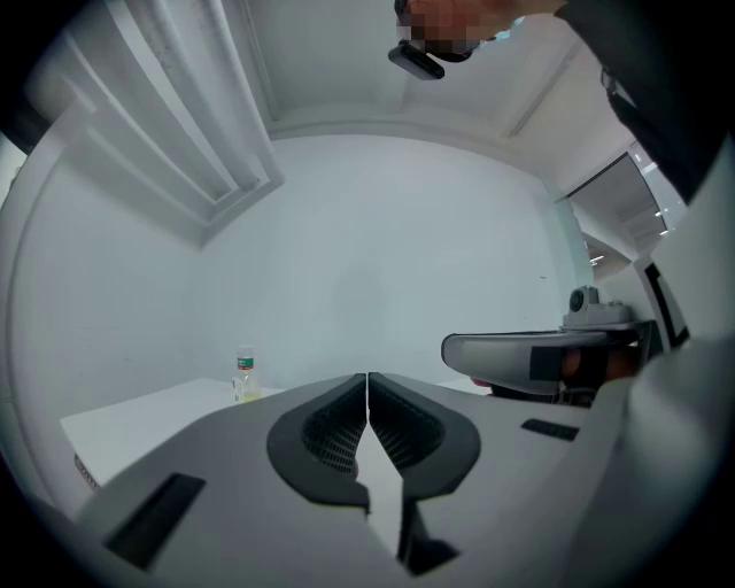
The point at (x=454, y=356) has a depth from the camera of 115 mm.
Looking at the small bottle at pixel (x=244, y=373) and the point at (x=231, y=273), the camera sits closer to the small bottle at pixel (x=244, y=373).
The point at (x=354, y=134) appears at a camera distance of 1069 mm.
